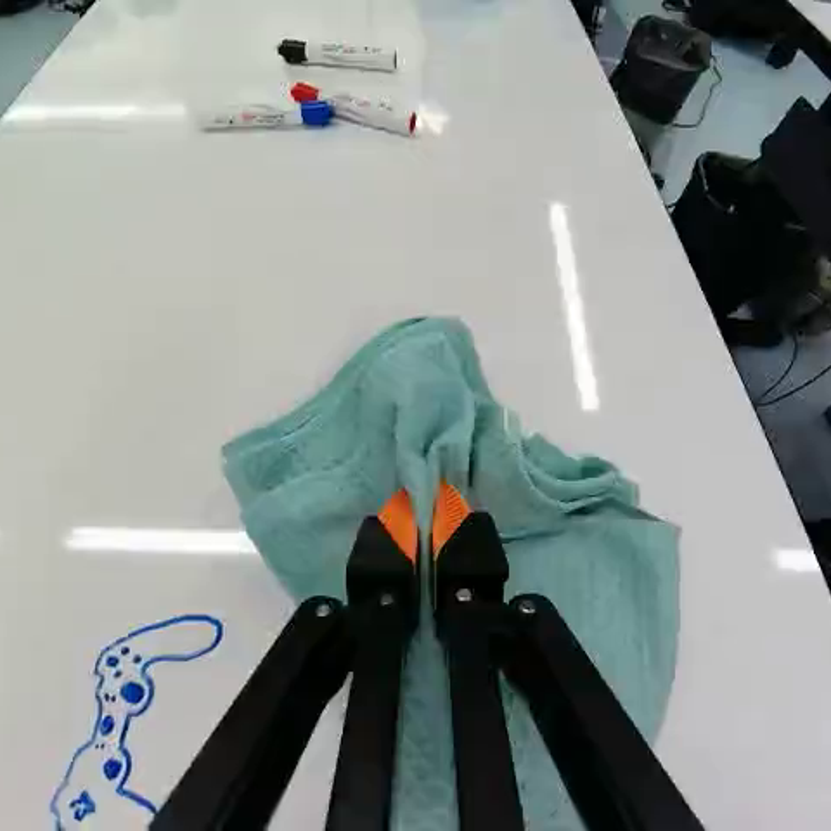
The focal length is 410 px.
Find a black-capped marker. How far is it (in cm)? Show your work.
Location: (352, 59)
Opposite edges: (277, 51), (396, 60)
Apparent span = sqrt((396 - 277)^2 + (60 - 51)^2) = 119 px
Real span ≈ 12.2 cm
Distance from the camera = focal length * real span / apparent span = 410 * 12.2 / 119 = 42.0 cm
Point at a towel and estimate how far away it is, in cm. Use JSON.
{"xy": [594, 580], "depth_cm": 19.7}
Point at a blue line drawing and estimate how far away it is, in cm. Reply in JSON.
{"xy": [125, 703], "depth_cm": 17.9}
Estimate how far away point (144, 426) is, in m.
0.24
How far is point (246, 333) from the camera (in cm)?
27.0
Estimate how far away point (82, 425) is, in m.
0.24
